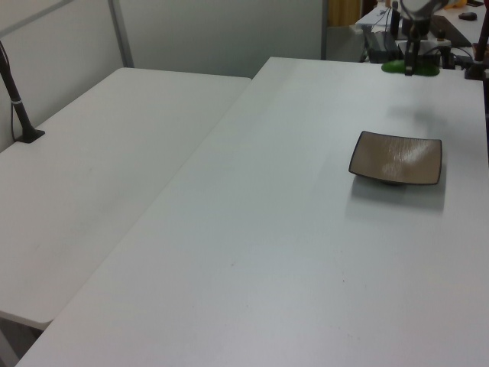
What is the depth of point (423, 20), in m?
1.301
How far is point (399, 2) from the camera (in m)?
1.300
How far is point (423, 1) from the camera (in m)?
1.113
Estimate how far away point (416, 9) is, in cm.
113.7
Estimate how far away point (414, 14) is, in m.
1.158
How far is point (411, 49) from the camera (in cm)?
132.2
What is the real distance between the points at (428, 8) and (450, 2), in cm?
8.2
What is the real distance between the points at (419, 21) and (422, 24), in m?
0.017
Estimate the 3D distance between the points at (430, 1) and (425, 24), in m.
0.197
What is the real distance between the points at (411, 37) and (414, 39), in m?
0.010
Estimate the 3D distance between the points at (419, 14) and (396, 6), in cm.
19.0
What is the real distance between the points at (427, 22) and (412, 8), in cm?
17.7
